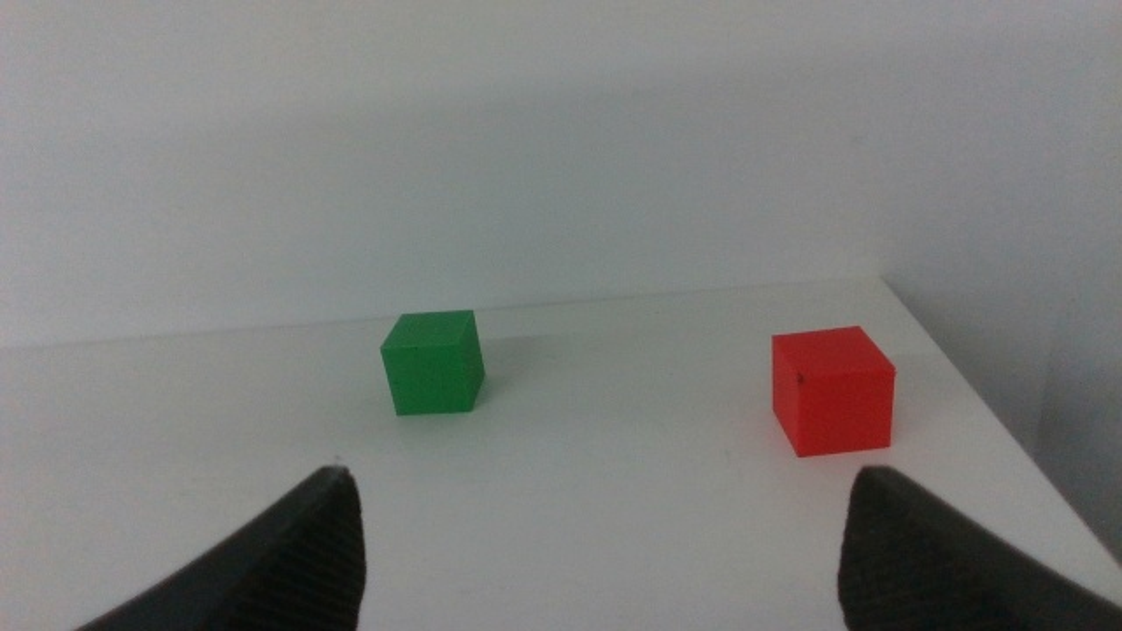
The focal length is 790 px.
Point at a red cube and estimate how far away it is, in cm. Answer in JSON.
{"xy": [831, 368], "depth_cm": 41.5}
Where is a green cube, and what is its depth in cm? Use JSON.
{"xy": [430, 347], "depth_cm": 50.0}
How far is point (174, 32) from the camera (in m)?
0.57
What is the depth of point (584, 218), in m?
0.63
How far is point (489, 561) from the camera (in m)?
0.38
